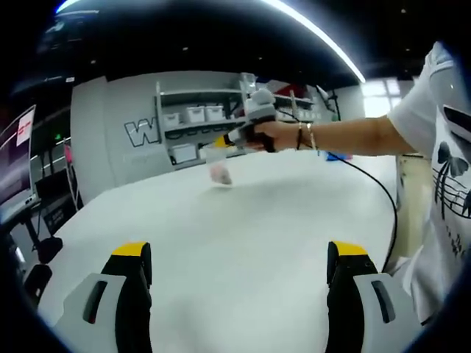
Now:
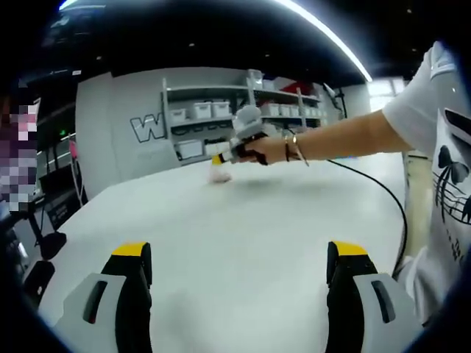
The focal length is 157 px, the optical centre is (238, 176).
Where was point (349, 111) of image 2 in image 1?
[342, 113]
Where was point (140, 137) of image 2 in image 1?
[135, 142]
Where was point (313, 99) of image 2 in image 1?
[307, 102]
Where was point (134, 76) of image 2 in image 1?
[128, 80]
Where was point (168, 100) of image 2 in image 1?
[162, 104]
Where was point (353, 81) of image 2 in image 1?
[346, 83]
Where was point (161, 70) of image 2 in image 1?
[155, 75]
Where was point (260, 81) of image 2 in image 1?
[253, 84]
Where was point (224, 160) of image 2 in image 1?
moved
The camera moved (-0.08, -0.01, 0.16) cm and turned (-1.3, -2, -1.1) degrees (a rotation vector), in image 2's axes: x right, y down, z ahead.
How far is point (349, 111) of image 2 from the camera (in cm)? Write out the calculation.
Same point in image 1: (342, 113)
Lens distortion: too large to triangulate
Estimated depth ≈ 388.8 cm
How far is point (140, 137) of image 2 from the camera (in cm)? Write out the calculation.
Same point in image 1: (135, 142)
Lens distortion: too large to triangulate
Estimated depth ≈ 222.9 cm
